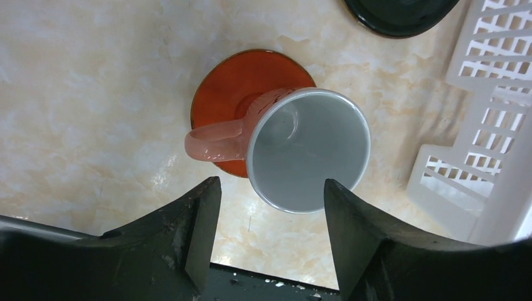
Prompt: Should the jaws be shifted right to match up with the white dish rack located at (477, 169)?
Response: Yes

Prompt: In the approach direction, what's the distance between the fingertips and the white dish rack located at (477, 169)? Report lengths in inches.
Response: 2.4 in

